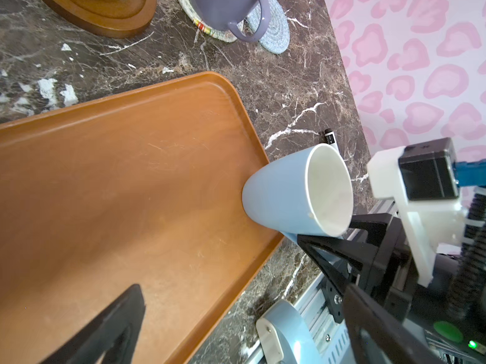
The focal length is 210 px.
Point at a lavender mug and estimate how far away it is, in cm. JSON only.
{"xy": [223, 8], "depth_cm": 24.4}
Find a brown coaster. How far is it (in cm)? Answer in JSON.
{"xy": [109, 17], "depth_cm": 19.5}
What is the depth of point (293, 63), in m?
0.39
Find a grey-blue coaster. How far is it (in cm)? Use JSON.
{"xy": [275, 39], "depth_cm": 35.4}
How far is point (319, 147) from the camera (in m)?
0.20
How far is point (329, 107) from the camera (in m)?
0.45
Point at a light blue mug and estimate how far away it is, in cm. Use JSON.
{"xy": [297, 194], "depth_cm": 18.2}
